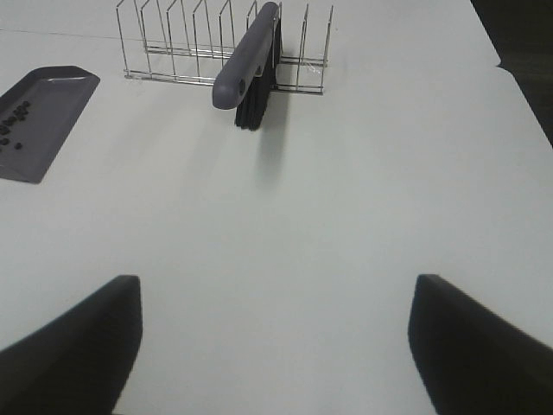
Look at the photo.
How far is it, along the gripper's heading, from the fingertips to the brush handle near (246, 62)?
15.1in
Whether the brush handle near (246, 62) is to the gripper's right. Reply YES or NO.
NO
